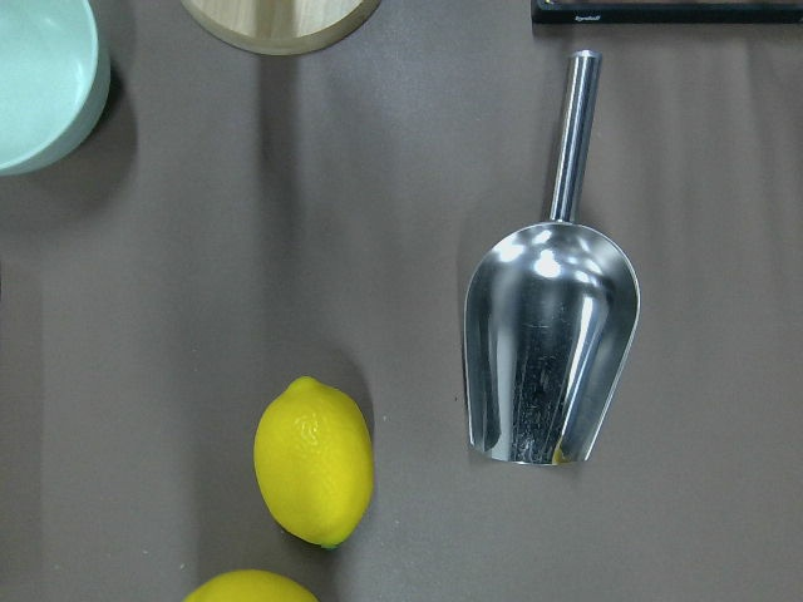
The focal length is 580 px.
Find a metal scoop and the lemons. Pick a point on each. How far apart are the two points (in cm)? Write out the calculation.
Metal scoop: pixel (552, 353), depth ≈ 33.3 cm
Lemons: pixel (314, 463), depth ≈ 29.9 cm
Gap in the image plane ≈ 14.2 cm
Depth gap = 33.3 - 29.9 = 3.4 cm
Straight-line distance = √(gap in the image plane² + depth gap²) = √(14.2² + 3.4²) = 14.6 cm
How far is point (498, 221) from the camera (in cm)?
36.5
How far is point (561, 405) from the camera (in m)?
0.336
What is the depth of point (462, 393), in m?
0.360
